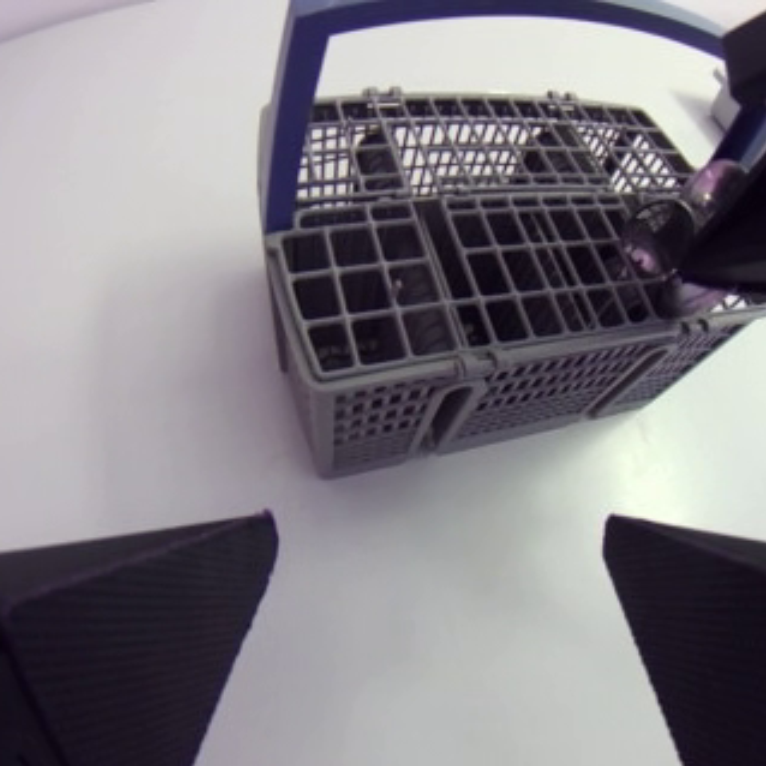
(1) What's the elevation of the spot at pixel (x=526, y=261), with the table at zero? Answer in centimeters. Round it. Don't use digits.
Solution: twelve centimetres
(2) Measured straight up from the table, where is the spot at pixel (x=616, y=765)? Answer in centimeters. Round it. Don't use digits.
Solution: zero centimetres
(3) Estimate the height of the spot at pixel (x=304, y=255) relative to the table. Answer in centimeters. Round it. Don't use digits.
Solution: twelve centimetres
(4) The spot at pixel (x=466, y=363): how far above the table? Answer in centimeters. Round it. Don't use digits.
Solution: twelve centimetres
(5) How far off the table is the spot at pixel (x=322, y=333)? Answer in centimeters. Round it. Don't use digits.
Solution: twelve centimetres
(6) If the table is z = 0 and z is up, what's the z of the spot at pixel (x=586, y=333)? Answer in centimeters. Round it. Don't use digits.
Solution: twelve centimetres
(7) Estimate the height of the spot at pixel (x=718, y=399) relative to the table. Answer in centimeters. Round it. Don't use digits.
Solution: zero centimetres
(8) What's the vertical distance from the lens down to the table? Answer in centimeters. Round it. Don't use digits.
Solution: twenty-seven centimetres
